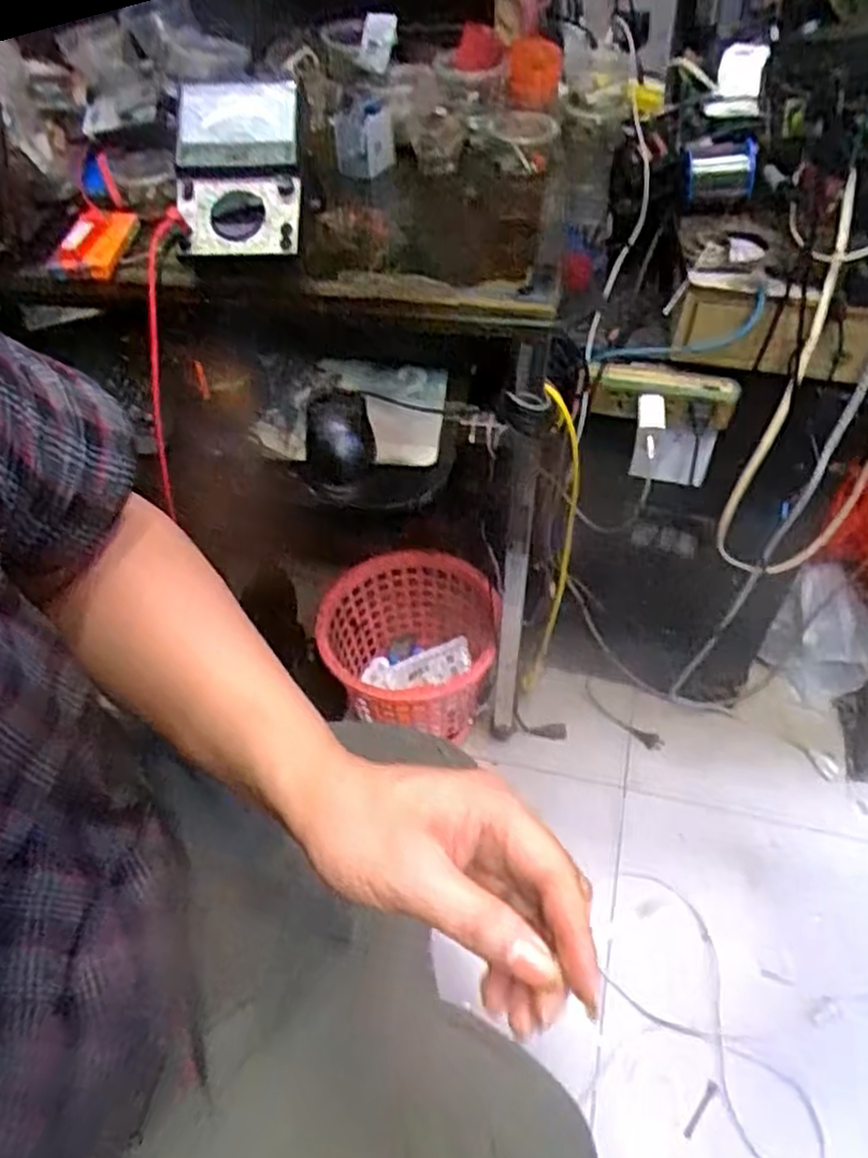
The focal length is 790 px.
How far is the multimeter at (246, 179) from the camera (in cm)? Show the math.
Endpoints: (238, 81), (238, 257)
Real span ≈ 14.9 cm
Span in the image = 257 − 81 = 176 px
Distance = focal length × real span / span in the image = 790 × 14.9 / 176 = 66.9 cm
